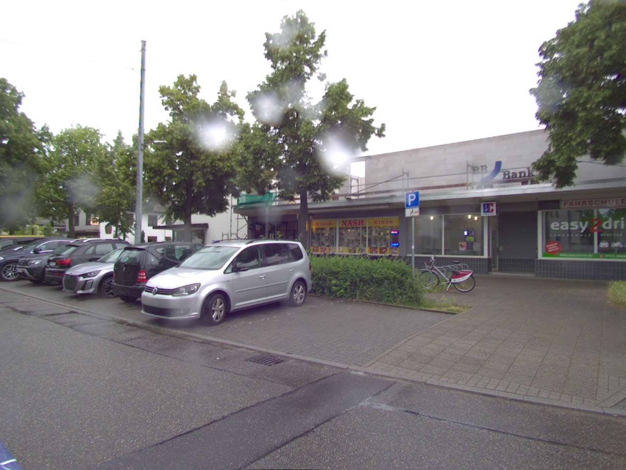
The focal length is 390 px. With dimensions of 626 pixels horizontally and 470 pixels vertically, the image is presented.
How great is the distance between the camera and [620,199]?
1624cm

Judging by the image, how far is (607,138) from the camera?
34.8 ft

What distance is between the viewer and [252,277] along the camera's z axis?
27.1ft

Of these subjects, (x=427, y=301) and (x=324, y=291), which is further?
(x=324, y=291)

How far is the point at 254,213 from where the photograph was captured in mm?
26211

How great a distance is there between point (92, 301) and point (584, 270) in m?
18.4

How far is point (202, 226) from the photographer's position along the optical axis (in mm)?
36020

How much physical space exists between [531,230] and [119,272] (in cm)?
1820

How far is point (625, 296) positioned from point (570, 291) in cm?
194

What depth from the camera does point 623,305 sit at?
1013cm

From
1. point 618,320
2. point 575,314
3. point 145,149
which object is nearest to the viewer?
point 618,320

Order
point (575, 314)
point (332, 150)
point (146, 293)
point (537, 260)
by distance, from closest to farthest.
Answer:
point (146, 293) → point (575, 314) → point (332, 150) → point (537, 260)

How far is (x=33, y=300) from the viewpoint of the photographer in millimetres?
10520

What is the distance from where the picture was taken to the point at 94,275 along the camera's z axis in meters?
10.4

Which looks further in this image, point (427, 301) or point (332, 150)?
point (332, 150)

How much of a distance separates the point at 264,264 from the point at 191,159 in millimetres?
16961

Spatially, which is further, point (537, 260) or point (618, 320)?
point (537, 260)

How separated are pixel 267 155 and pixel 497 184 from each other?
34.8 ft

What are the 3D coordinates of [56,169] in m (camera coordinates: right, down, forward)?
(-21.95, -5.50, 31.91)

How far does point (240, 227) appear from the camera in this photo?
33.9m

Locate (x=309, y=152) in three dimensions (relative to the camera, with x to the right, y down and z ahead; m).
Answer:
(-0.16, -3.34, 16.35)

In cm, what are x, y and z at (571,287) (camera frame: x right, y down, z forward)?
(875, 174, 1393)

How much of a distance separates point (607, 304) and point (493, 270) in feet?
29.4
